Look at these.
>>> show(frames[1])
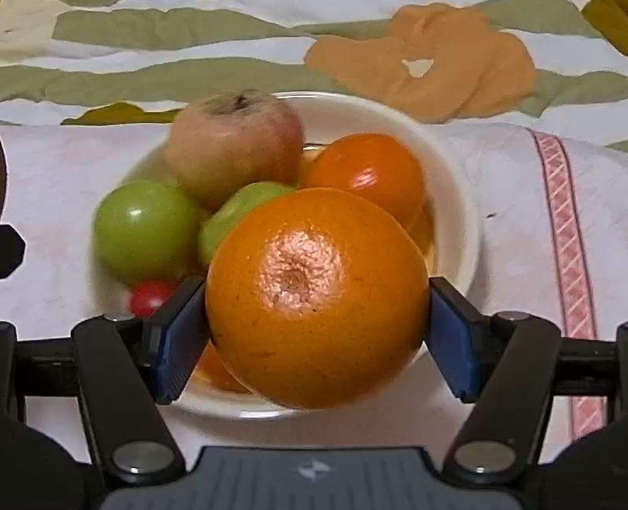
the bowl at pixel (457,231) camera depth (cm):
27.5
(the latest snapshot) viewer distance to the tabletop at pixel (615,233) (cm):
28.4
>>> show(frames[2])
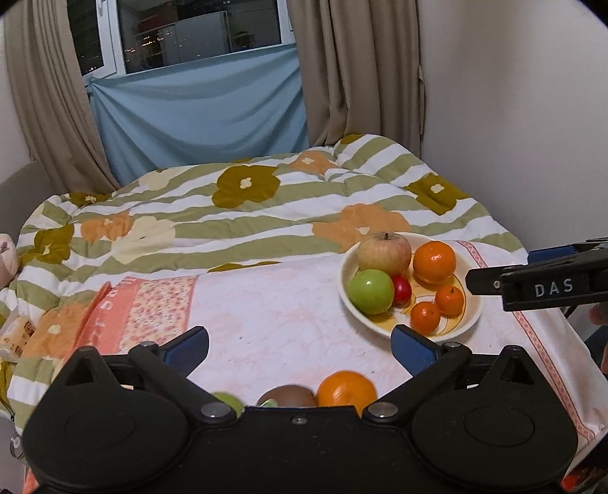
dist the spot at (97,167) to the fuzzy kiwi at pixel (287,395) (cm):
155.7
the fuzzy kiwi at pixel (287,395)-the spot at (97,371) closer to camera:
spot at (97,371)
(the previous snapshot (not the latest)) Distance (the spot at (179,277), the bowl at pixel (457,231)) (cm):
13.6
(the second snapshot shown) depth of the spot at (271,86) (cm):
126.9
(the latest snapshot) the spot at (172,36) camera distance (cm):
100.2
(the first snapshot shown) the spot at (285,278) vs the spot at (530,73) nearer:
spot at (285,278)
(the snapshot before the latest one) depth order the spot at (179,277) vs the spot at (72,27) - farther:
spot at (72,27)
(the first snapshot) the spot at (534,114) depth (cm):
60.2
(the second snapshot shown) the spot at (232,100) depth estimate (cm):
127.7
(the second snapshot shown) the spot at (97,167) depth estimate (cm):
117.2
